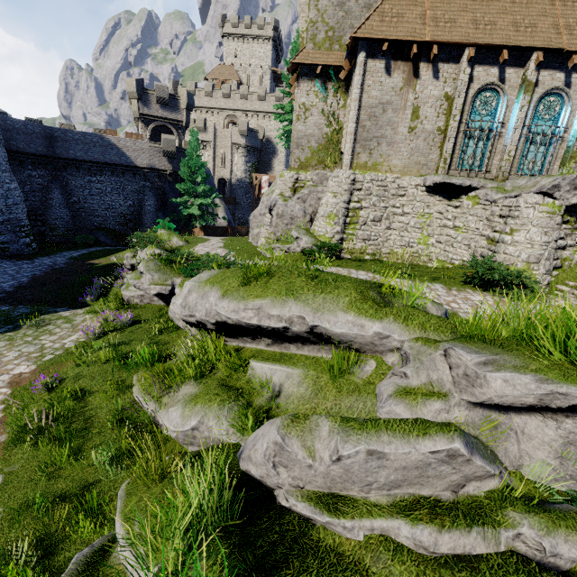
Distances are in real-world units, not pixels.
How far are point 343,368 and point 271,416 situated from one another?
5.56ft

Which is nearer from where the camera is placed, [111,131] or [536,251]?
[536,251]

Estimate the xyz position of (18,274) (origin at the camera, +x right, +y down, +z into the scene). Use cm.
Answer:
(-1677, -87, 1792)

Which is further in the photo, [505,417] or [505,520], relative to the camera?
[505,417]

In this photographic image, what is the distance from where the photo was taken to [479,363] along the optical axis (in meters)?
3.88

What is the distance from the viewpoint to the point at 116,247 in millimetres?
27781

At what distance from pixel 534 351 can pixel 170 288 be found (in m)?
11.5

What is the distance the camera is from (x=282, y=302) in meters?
6.18

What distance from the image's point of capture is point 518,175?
1498 cm

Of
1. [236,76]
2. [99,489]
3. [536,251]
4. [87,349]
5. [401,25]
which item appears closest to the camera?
[99,489]

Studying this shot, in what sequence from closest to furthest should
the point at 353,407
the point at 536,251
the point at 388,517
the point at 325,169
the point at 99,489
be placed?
the point at 388,517, the point at 353,407, the point at 99,489, the point at 536,251, the point at 325,169

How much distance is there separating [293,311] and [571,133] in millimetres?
17955

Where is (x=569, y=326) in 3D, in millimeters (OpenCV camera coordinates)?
(3504, 478, 3600)

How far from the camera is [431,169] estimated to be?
49.7ft

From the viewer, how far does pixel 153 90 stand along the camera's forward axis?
3247cm

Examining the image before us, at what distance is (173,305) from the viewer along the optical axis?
1049cm

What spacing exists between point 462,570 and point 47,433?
7.85 metres

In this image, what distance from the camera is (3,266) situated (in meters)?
19.3

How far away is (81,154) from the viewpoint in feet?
92.5

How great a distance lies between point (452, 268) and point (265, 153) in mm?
45942

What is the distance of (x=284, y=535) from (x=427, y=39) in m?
18.4

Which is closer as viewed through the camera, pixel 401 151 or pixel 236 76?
pixel 401 151

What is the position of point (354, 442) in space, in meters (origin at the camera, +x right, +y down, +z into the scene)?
(0.65, 1.51, 2.84)
